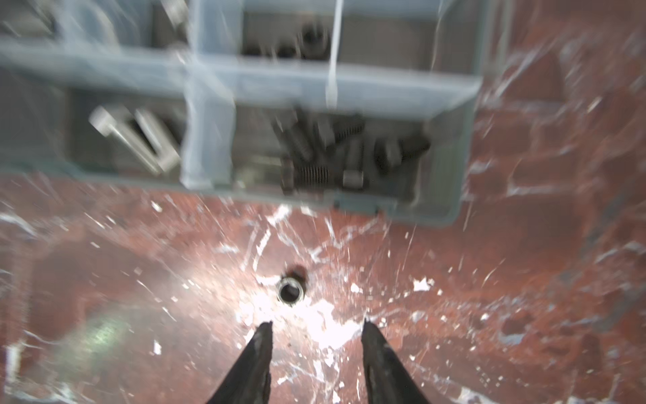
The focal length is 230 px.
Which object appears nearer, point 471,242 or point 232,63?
point 232,63

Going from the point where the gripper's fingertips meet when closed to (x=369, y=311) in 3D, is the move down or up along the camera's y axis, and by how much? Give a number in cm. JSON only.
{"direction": "down", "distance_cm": 2.9}

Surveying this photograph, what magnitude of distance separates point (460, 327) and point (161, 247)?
0.245 m

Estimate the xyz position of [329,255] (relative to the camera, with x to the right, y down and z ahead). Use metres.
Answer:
(0.012, 0.038, 0.178)

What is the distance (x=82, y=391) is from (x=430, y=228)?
32.9cm

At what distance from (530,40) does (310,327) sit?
251mm

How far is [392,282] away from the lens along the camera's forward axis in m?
0.176

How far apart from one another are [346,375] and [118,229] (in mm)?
219

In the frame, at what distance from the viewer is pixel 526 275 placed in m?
0.168

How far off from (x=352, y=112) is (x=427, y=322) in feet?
0.521

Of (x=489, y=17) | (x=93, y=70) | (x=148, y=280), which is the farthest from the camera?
(x=148, y=280)

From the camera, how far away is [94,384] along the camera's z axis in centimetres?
20.3

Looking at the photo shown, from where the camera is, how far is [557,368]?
0.559 ft

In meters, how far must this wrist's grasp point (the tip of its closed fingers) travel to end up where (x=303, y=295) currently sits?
0.078

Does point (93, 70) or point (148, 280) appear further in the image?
point (148, 280)

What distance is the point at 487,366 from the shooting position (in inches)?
6.85

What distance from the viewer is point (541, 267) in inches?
6.56

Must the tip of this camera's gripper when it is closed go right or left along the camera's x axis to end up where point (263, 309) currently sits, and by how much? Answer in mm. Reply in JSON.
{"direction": "left", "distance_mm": 40}

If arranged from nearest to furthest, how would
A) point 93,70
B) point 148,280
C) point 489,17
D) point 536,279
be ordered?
point 489,17
point 93,70
point 536,279
point 148,280

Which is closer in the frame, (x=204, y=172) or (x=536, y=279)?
(x=204, y=172)

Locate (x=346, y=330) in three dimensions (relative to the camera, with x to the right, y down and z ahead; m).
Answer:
(0.025, 0.094, 0.181)

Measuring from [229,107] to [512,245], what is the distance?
0.745ft

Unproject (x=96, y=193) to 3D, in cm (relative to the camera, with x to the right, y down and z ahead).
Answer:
(-18.2, -0.8, 19.0)

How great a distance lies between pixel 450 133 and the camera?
0.132m

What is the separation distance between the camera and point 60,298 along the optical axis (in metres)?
0.200

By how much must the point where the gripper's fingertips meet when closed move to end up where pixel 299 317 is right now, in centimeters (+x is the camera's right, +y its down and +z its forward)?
(-1.1, 3.5, 8.9)

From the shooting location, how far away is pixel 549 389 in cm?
17.2
